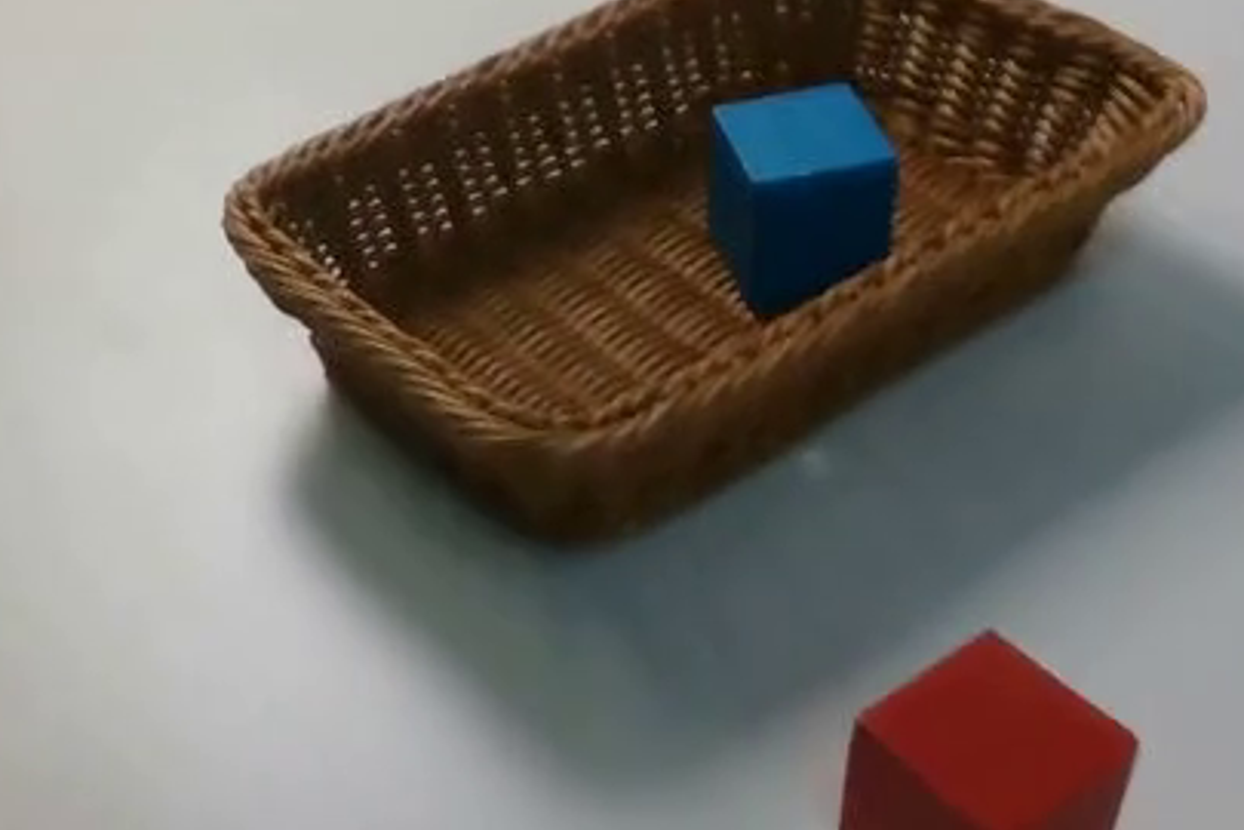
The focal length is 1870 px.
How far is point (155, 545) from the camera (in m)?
0.60
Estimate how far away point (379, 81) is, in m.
0.80
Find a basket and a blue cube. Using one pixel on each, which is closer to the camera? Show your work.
Basket: at (502, 278), depth ≈ 67.4 cm
Blue cube: at (803, 164), depth ≈ 61.2 cm
Comparison: 61.2 < 67.4
Closer to the camera: blue cube
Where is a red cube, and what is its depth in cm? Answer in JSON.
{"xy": [987, 770], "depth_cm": 44.7}
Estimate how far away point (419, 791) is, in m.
0.52
